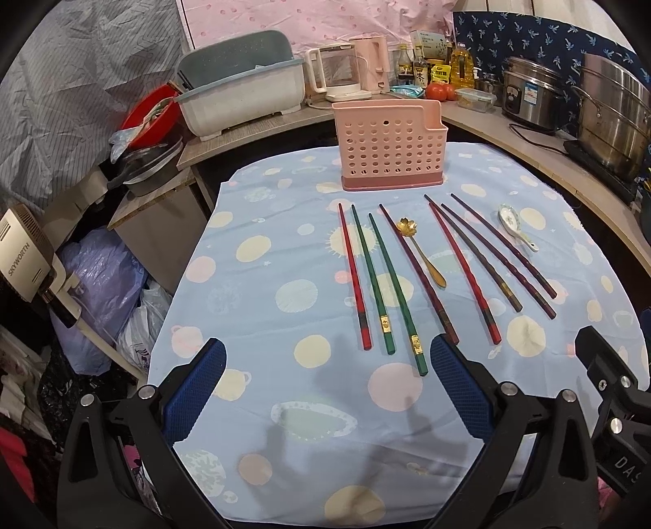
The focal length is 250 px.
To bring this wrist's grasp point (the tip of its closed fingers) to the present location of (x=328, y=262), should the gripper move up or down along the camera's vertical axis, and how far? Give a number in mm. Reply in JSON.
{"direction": "up", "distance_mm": 37}

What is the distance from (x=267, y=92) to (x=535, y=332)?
31.85 inches

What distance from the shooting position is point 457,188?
1.266 feet

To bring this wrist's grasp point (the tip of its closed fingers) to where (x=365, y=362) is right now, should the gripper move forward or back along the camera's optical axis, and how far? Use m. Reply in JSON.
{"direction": "forward", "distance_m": 0.082}

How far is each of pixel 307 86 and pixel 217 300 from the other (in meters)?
0.777

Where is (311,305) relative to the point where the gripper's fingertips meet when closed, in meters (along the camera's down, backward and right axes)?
(0.009, -0.135, -0.015)

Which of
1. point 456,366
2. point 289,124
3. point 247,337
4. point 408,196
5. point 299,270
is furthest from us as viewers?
point 289,124

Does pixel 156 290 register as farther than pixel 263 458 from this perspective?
Yes

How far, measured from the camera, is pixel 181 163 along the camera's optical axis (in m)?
0.543

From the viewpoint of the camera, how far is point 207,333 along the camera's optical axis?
254mm

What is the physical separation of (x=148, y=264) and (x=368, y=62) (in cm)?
109.4

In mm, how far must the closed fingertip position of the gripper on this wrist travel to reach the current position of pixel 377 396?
107

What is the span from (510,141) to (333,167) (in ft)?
1.584

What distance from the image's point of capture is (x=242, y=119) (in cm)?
64.0

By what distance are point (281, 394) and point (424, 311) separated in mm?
161

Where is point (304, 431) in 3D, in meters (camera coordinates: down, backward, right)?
(0.139, -0.176, -0.018)

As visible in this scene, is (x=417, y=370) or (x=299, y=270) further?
(x=299, y=270)

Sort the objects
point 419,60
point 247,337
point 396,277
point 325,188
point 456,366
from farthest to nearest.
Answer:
point 419,60
point 325,188
point 396,277
point 247,337
point 456,366

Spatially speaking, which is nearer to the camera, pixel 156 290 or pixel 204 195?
pixel 204 195

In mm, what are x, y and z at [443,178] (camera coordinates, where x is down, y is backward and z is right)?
(-162, -415, 220)

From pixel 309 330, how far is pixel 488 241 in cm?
25.6

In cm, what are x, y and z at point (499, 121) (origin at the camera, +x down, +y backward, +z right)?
(-48.8, -59.6, 58.9)

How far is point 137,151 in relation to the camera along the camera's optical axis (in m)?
0.575

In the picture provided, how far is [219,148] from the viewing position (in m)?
0.563

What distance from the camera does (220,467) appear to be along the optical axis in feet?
0.497

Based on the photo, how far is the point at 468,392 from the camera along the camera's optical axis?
0.072 metres

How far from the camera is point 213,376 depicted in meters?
0.094
